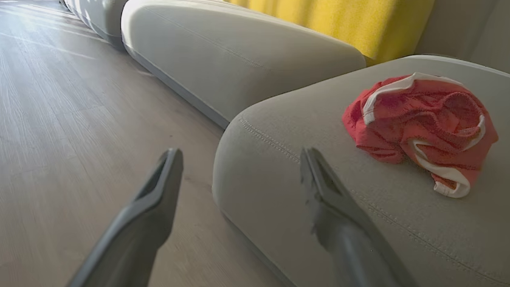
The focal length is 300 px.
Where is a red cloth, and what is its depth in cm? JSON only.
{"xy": [425, 121], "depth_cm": 43.3}
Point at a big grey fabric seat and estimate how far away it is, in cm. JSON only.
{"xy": [474, 241], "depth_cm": 36.3}
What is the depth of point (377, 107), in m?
0.44
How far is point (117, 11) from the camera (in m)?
1.62
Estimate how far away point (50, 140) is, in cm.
99.7
